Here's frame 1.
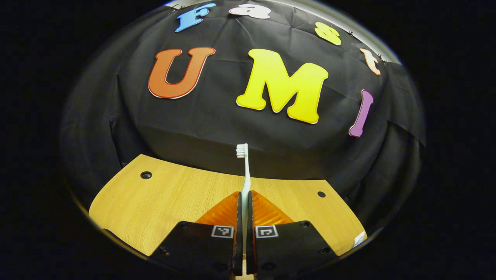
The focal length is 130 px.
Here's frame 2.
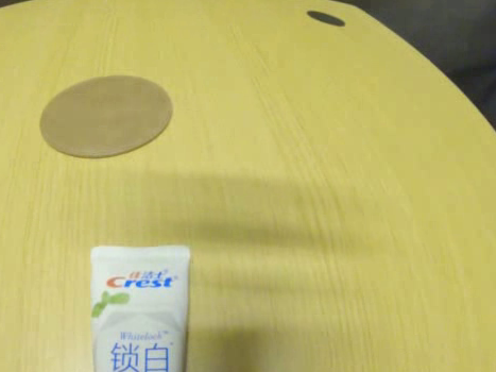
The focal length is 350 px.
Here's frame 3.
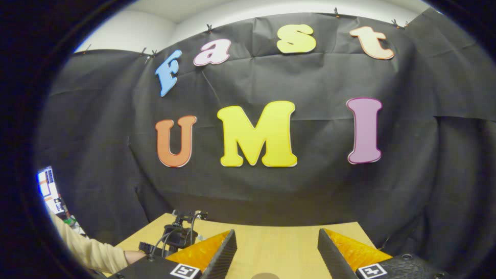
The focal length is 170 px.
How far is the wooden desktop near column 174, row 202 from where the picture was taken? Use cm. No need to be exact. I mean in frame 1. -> It's 31 cm away.
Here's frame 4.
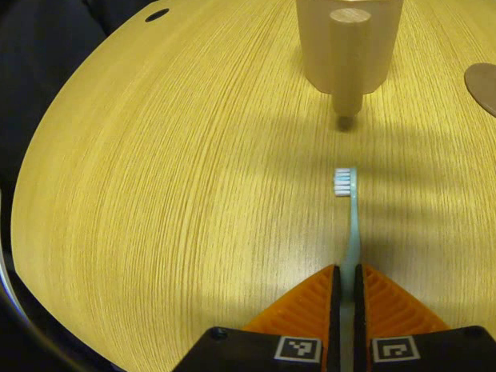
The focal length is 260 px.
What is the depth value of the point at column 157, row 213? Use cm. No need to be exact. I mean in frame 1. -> 23 cm or so.
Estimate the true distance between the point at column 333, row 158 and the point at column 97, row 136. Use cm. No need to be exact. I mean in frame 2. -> About 18 cm apart.
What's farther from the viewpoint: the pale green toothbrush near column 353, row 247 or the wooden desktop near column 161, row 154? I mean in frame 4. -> The wooden desktop is more distant.
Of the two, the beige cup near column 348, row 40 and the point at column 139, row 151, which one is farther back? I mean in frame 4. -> The point at column 139, row 151 lies farther out.
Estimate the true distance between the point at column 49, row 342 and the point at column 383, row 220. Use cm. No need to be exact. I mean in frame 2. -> Around 24 cm, point to point.
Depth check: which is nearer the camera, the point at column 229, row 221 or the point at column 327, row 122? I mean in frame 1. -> Going with the point at column 229, row 221.
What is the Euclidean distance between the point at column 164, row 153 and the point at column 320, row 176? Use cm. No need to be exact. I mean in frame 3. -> Roughly 86 cm.
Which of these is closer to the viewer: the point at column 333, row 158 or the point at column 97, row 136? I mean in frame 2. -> The point at column 97, row 136, by the look of it.
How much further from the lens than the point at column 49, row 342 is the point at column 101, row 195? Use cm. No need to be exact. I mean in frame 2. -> About 6 cm further away.
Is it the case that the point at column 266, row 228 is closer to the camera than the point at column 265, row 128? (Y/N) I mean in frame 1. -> Y.
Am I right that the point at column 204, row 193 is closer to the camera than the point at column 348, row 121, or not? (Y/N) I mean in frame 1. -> Y.
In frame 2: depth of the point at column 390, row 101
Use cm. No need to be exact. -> Depth: 36 cm.
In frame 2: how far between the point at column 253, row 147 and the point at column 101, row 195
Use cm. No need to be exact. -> About 12 cm apart.
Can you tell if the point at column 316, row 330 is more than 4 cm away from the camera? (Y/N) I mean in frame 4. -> Y.
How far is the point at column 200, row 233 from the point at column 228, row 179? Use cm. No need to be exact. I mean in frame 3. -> My estimate is 35 cm.
